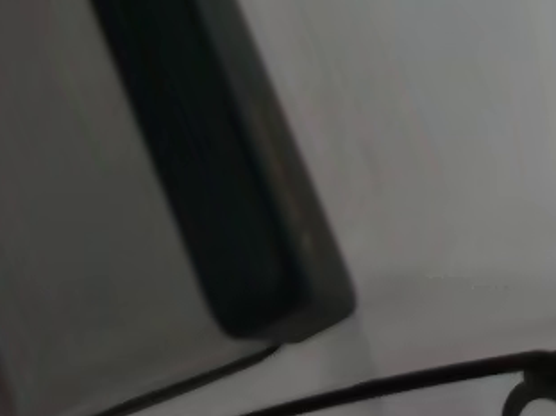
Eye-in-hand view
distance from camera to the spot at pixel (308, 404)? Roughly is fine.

25 cm.

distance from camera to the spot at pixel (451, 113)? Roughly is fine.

28 cm.

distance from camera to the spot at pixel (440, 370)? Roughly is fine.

26 cm.

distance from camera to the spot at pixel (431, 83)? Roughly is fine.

28 cm.

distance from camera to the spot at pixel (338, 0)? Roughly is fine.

28 cm.

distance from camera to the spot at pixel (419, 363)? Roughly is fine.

26 cm.

